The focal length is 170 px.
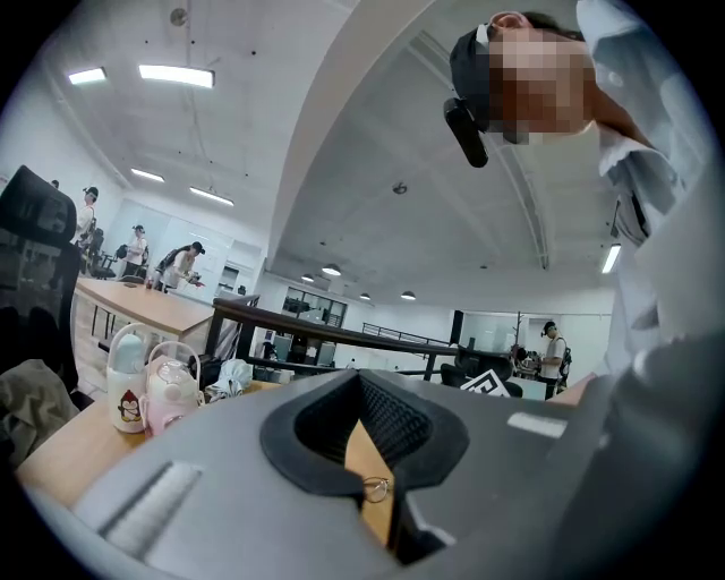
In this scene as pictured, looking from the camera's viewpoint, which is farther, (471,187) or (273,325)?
(471,187)

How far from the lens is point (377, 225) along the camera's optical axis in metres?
3.874

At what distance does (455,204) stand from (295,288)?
6.015m

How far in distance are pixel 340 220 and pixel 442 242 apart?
2.537 meters

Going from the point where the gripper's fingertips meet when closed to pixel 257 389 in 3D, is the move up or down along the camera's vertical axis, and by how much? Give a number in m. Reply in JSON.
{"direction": "down", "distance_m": 0.314}

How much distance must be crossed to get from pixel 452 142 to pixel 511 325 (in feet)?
18.736

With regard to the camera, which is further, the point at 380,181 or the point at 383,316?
the point at 383,316

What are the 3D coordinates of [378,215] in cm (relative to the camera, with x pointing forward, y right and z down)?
(355.2, 49.5, -152.5)

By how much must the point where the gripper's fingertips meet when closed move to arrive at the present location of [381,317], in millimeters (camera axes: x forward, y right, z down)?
(7144, 1070, 1349)

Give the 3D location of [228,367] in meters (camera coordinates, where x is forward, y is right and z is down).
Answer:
(0.438, -0.407, 0.263)

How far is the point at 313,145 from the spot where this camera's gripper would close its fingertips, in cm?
140.8

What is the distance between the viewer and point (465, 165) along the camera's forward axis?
6.317ft

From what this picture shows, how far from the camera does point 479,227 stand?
2.936m

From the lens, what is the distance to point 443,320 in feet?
18.722

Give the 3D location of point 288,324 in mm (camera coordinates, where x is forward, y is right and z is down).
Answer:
(750, -315, 182)

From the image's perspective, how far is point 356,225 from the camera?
13.396 feet

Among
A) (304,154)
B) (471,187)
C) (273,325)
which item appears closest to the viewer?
(273,325)

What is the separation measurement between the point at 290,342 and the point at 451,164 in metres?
7.924

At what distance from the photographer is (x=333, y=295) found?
23.896ft

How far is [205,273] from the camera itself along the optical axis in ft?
11.977

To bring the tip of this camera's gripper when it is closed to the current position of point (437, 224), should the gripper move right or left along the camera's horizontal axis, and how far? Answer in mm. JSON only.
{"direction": "right", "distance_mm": 1716}

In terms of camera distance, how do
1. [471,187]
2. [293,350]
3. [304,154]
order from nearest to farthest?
[304,154], [471,187], [293,350]

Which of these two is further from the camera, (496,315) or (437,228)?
(496,315)

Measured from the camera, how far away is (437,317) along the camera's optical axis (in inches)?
230.83

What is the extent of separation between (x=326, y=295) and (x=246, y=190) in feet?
15.729

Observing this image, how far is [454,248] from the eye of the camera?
383.0 centimetres

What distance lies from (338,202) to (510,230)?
364.6cm
